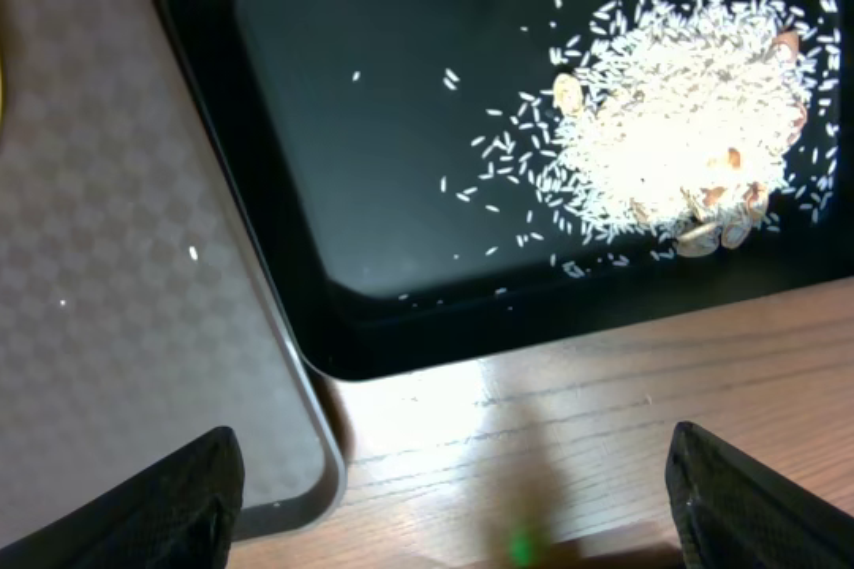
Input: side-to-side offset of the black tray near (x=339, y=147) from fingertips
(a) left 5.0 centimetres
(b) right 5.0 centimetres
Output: (a)
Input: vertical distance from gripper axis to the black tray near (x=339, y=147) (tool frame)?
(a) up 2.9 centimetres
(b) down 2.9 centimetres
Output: (a)
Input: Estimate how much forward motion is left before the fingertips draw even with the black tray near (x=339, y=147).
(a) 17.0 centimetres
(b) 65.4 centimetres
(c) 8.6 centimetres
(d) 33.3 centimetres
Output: (a)
